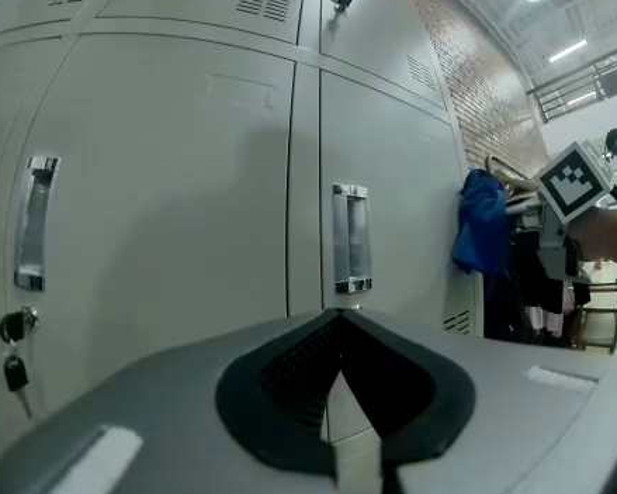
the spot at (434,287) or the spot at (495,128) farther away	the spot at (495,128)
range the spot at (322,279) to the cloth @ (481,221)	22.3 cm
the cloth @ (481,221) depth from viewpoint	22.4 cm
distance camera to the spot at (172,186)	15.4 cm
the spot at (212,207)/the spot at (322,279) farther from lens	the spot at (322,279)
the spot at (215,193) depth value	16.6 cm
the spot at (211,148) observed depth	16.4 cm
